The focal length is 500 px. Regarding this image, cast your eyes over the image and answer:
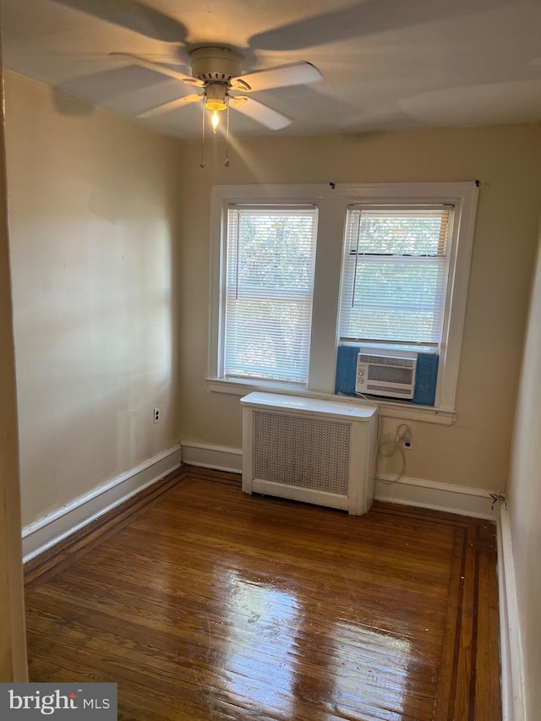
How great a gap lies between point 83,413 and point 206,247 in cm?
153

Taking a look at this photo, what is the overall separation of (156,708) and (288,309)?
2487mm

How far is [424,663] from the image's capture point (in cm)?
206

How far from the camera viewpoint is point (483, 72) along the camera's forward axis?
216cm

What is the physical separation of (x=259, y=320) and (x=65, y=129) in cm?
173

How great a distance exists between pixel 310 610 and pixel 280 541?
0.62m

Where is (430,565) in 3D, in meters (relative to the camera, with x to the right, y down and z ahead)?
(0.88, 1.12, 2.76)

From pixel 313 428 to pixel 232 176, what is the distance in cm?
187

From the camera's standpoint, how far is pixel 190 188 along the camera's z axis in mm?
3701

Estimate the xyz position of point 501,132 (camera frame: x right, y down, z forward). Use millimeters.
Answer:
(1355, -1338, 2938)

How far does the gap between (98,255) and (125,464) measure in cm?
139

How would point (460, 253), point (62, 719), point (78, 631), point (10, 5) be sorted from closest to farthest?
point (62, 719)
point (10, 5)
point (78, 631)
point (460, 253)

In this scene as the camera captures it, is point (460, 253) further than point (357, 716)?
Yes

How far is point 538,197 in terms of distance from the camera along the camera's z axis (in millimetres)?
2920

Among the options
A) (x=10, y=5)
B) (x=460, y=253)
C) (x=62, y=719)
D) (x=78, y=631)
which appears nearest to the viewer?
(x=62, y=719)

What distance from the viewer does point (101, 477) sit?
10.4 feet

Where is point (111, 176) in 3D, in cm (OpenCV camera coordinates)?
(-96, -111, 301)

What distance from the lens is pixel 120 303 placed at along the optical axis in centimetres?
320

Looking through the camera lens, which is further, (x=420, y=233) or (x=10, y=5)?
(x=420, y=233)

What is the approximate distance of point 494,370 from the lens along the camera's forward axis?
10.3 ft

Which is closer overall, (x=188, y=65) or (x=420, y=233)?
(x=188, y=65)

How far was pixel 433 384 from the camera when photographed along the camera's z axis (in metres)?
3.30

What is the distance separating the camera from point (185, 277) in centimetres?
384
